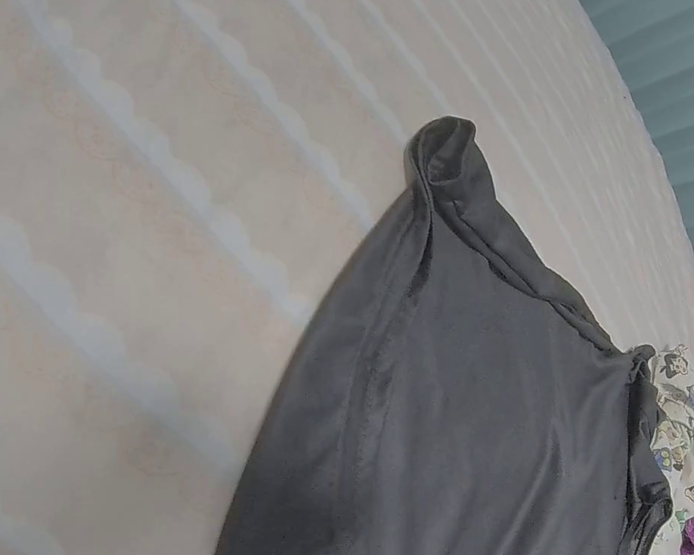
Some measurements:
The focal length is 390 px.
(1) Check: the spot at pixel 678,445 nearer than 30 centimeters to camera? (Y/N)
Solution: N
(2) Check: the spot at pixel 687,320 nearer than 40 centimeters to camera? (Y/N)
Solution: N
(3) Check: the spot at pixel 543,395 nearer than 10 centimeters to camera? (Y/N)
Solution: N
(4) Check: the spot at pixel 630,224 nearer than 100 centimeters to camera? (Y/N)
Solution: Y
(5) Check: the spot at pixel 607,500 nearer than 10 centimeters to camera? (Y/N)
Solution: N
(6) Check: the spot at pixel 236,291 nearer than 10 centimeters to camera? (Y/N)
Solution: N
